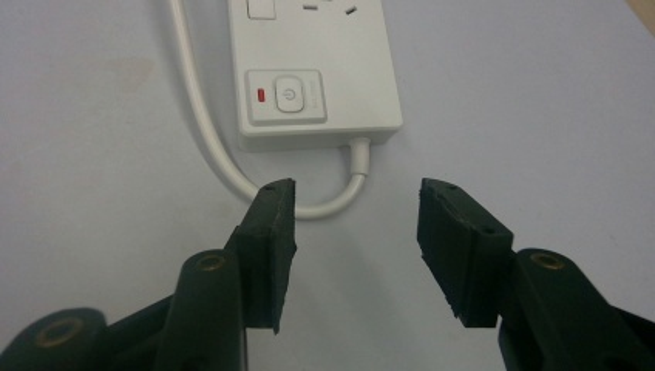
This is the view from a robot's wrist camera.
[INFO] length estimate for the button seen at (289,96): 18 millimetres
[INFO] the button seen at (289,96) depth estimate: 164 millimetres
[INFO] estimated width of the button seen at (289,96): 13 millimetres
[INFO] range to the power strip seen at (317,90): 169 millimetres
